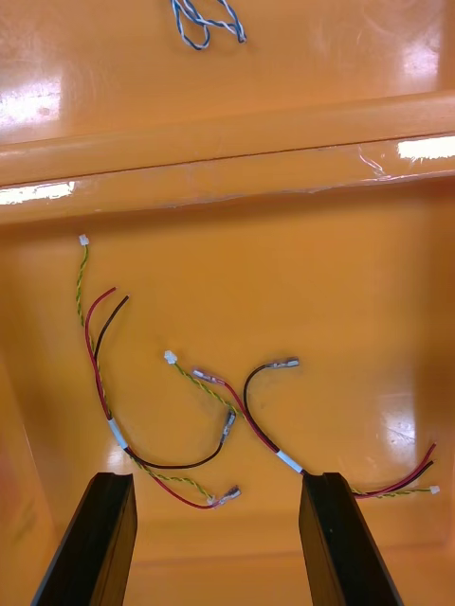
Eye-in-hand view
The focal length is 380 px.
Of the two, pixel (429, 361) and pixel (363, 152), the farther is pixel (429, 361).
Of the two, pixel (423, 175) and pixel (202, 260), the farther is pixel (202, 260).
